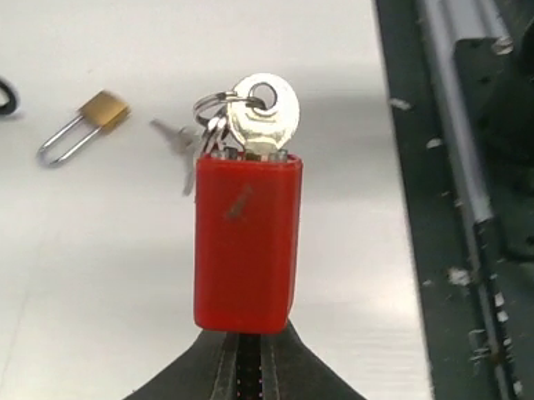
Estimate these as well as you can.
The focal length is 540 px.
Prompt: Can you tell how far the silver key at column 264, row 130 is from the camera? Round it. Reply in plain English.
Response: The camera sees the silver key at column 264, row 130 at a depth of 10 centimeters.

Prompt: Wider than 3 centimeters? I mean the silver key at column 264, row 130.
Response: No.

